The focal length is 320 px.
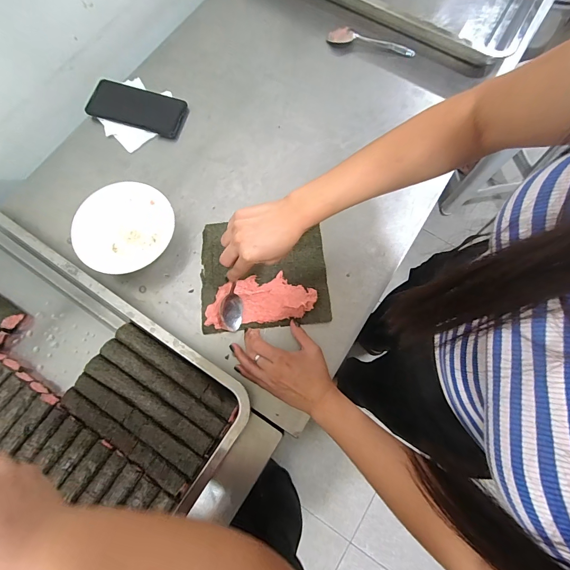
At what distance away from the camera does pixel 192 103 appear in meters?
0.591

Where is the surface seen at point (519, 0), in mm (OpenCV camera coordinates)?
(497, -602, 665)

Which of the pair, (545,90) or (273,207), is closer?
(545,90)

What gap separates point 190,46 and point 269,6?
198 mm

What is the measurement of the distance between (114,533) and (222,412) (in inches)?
6.49

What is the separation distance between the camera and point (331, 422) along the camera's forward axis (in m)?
0.393

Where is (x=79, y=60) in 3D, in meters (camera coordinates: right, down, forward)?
(-0.364, -0.399, 0.565)

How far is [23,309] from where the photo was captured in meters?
0.490

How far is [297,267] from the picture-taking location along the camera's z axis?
50.1 cm

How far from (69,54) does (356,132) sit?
1.703 feet

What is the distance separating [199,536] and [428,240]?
4.434ft

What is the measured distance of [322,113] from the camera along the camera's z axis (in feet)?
1.936

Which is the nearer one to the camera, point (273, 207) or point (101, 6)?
point (273, 207)

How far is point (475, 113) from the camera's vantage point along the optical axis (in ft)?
0.952

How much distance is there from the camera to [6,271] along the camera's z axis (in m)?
0.504

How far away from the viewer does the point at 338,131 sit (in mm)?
578

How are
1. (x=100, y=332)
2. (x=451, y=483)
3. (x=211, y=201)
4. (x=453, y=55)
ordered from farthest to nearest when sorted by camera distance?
(x=453, y=55) → (x=211, y=201) → (x=100, y=332) → (x=451, y=483)

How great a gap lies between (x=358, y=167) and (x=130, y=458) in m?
0.458

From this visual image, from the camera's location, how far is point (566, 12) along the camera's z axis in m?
0.946

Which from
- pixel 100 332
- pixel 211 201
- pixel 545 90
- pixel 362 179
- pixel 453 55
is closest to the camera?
pixel 545 90

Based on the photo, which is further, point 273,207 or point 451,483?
point 273,207

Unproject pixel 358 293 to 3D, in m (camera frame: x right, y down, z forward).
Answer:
(0.116, 0.013, 0.500)

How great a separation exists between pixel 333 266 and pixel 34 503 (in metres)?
0.440
